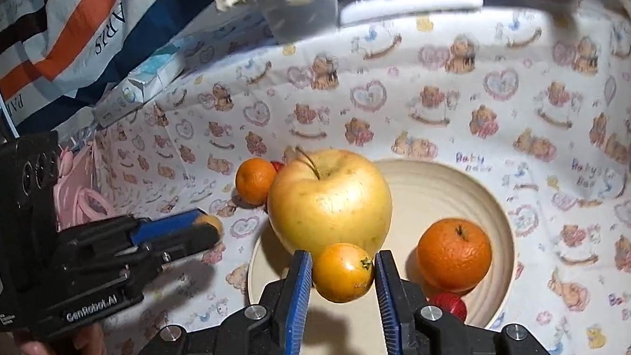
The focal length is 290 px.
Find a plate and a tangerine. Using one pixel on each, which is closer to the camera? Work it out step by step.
Plate: pixel (343, 338), depth ≈ 16.8 cm
Tangerine: pixel (343, 268), depth ≈ 11.2 cm
Compare the depths: 11.2 < 16.8
Answer: tangerine
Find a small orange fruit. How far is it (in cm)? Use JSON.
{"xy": [454, 251], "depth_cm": 15.5}
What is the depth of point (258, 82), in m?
0.284
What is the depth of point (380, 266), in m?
0.108
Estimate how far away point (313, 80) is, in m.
0.271
